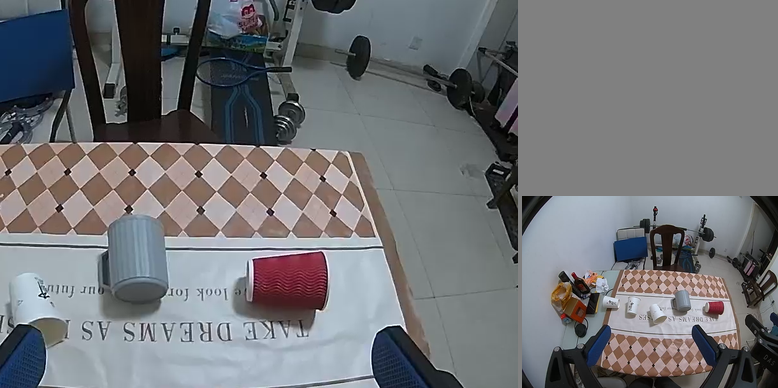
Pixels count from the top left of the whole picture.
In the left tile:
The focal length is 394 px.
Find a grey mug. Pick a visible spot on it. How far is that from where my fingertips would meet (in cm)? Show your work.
Where the fingertips would meet: pixel (212, 325), depth ≈ 12.9 cm
Grey mug: pixel (137, 259), depth ≈ 50.3 cm
Forward = object depth - fingertip depth = 50.3 - 12.9 = 37.4 cm
Right of the fingertips ≈ -9.5 cm
Down from the fingertips ≈ 1.8 cm
Total distance = √(forward² + right² + down²) = √(37.4² + (-9.5)² + 1.8²) = 38.6 cm
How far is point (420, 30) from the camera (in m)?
2.25
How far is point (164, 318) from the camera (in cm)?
53.8
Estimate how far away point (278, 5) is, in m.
2.15
